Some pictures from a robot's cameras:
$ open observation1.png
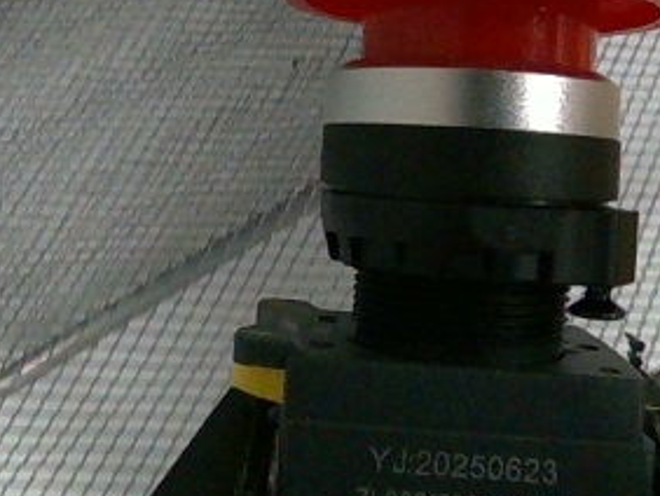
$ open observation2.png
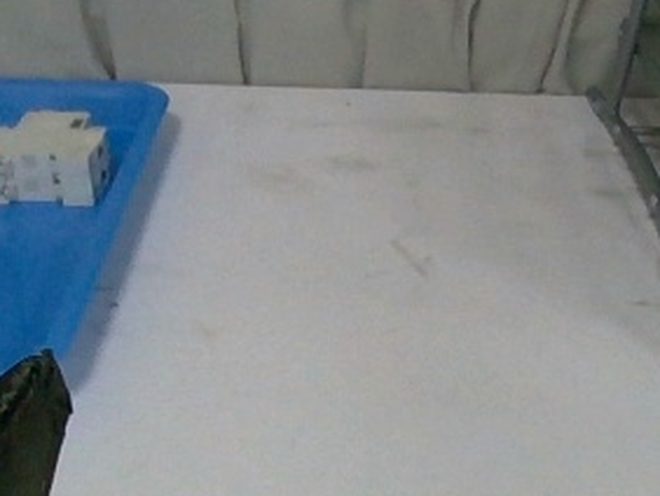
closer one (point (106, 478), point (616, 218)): Point (106, 478).
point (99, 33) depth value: 740mm.
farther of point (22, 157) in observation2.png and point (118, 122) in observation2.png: Point (118, 122) in observation2.png.
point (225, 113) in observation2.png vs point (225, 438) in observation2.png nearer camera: Point (225, 438) in observation2.png.
